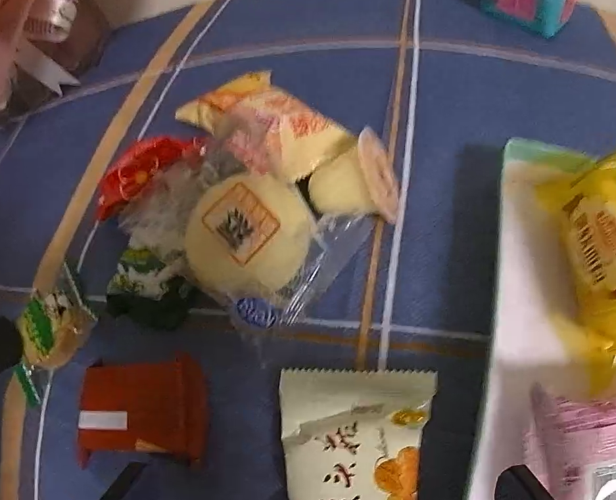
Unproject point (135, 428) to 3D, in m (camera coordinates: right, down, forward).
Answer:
(-0.080, 0.077, 0.158)

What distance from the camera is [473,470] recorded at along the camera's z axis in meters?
0.127

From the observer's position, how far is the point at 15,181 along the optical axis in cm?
32.8

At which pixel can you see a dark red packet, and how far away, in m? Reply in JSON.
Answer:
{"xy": [143, 410], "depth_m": 0.162}

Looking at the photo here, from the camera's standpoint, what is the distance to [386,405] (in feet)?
0.504

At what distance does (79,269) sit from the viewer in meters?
0.242

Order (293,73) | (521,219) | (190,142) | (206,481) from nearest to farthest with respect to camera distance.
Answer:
(206,481) → (521,219) → (190,142) → (293,73)

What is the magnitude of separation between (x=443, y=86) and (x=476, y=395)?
200mm

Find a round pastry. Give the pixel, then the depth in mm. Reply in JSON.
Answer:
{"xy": [245, 243], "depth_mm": 165}

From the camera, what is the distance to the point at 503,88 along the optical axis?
242 millimetres

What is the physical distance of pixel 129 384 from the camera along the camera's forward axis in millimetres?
169

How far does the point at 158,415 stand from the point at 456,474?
13.3 centimetres

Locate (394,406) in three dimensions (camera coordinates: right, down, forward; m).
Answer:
(0.035, 0.062, 0.152)

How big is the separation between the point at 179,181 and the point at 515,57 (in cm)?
25.6

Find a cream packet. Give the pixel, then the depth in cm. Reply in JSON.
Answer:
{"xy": [357, 470], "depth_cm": 13.7}

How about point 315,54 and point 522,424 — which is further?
point 315,54

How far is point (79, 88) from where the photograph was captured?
0.380m

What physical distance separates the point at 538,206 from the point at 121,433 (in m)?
0.236

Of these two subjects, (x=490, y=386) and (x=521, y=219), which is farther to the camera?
(x=521, y=219)

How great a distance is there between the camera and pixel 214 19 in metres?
0.371
